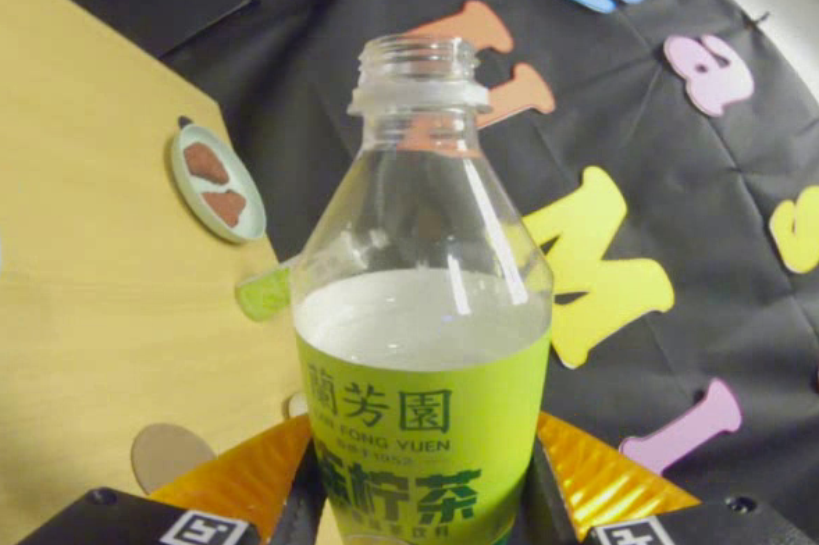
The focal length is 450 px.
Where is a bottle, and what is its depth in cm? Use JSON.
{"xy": [422, 284], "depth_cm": 8.8}
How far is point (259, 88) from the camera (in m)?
0.826
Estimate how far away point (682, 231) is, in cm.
78.9
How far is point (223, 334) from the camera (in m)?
0.493
